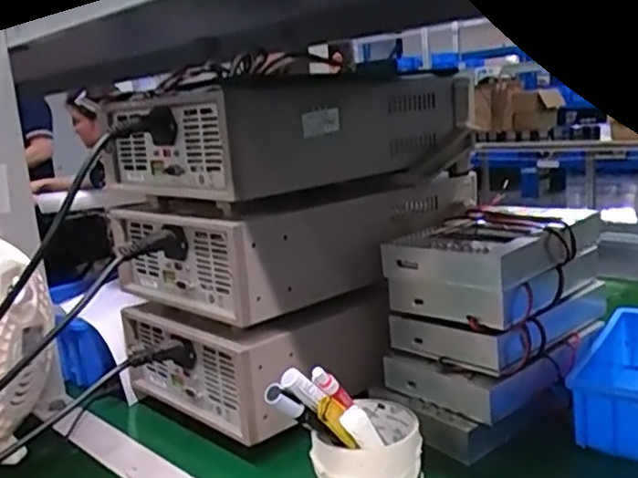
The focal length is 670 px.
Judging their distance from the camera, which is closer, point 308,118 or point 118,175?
point 308,118

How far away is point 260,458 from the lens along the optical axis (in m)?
0.594

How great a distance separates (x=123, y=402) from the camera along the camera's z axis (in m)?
0.740

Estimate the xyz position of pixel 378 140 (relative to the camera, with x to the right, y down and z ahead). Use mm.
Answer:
(58, -96, 652)

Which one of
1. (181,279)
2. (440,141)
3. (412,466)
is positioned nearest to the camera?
(412,466)

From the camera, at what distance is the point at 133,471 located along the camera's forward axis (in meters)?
0.588

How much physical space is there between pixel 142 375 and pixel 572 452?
437 millimetres

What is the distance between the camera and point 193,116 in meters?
0.570

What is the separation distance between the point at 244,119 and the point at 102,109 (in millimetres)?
216

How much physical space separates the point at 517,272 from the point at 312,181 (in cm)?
19.8

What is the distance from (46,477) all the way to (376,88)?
46.9 cm

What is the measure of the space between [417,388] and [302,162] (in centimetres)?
23.2

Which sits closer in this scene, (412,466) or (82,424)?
(412,466)

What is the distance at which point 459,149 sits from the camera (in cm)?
72.0

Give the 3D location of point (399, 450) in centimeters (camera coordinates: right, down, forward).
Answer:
(6.0, 15.9, 50.1)

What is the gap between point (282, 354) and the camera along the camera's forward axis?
597mm

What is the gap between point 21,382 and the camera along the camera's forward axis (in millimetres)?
591

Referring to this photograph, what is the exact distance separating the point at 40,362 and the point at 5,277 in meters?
0.103

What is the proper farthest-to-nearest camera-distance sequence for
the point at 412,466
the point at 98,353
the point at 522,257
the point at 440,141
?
the point at 98,353 → the point at 440,141 → the point at 522,257 → the point at 412,466

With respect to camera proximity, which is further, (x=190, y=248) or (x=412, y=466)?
(x=190, y=248)

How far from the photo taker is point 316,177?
61.6 centimetres

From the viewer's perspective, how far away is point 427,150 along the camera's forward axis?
706 mm

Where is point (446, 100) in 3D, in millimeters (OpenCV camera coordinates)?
(138, -150, 722)
